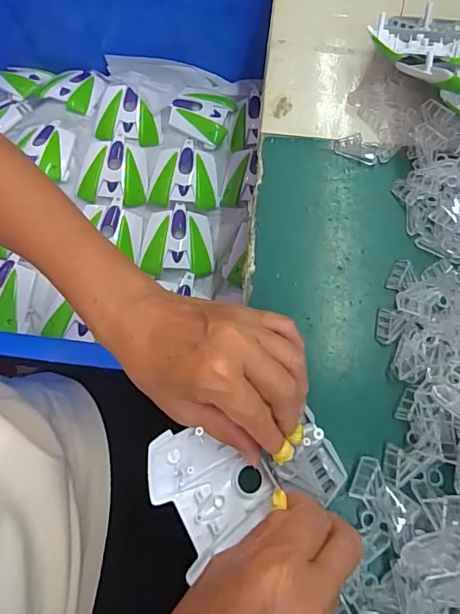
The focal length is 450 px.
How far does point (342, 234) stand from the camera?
356 mm

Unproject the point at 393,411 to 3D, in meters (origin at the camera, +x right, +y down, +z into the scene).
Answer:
(0.116, 0.069, 0.327)

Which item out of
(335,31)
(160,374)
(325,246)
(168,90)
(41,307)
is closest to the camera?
(160,374)

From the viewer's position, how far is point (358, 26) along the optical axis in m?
0.395

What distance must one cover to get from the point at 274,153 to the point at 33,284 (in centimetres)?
37.4

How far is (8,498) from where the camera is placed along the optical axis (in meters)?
0.375

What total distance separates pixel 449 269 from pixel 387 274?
1.86 inches

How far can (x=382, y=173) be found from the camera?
36.6 centimetres

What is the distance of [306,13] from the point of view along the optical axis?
1.334 feet

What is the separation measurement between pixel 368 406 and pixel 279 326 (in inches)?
3.66

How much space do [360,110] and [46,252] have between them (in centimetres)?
28.9

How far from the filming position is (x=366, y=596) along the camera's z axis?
0.298 m

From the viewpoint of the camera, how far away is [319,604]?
0.228 m

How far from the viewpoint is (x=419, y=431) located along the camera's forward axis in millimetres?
317

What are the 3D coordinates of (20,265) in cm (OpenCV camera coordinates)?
(-26.5, -6.0, 58.6)

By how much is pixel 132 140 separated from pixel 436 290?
0.491 meters

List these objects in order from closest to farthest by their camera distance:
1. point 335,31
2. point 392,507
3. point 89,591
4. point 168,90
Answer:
point 392,507 < point 335,31 < point 89,591 < point 168,90

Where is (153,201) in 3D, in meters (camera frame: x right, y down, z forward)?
(-0.105, -0.149, 0.605)

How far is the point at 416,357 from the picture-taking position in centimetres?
32.2

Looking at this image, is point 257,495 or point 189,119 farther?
point 189,119

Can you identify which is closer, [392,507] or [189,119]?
[392,507]

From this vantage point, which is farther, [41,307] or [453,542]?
[41,307]

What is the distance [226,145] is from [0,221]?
1.339ft
